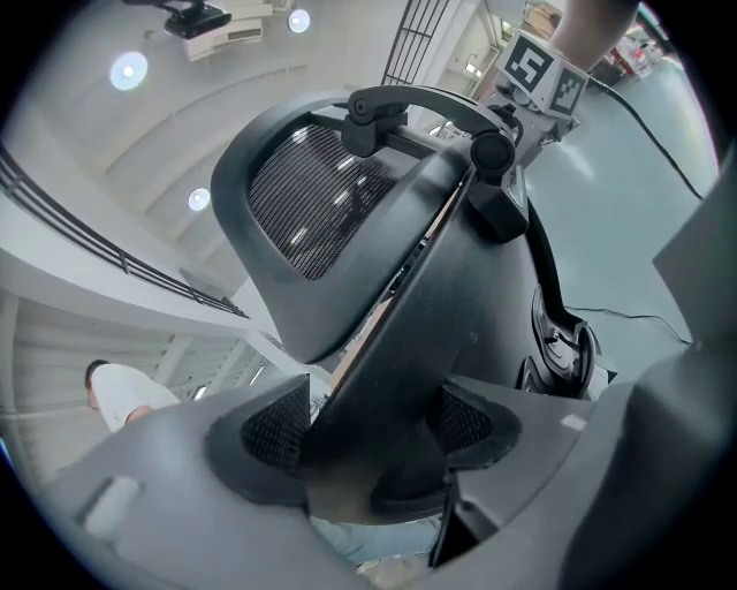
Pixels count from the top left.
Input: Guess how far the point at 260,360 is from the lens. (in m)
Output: 4.70 m.
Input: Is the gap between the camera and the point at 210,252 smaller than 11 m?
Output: Yes.
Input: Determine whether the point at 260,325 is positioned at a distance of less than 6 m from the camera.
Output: Yes.
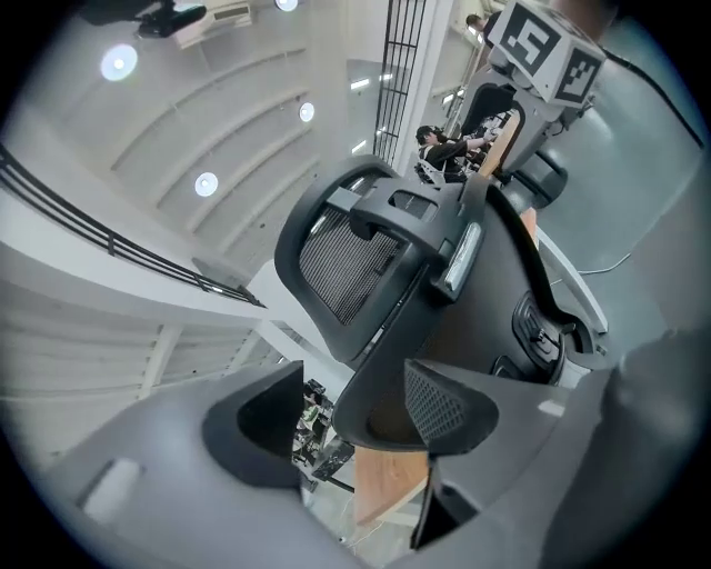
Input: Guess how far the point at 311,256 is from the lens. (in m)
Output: 0.23 m.
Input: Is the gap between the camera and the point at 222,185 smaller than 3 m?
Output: No.
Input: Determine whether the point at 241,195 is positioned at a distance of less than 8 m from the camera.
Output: Yes.
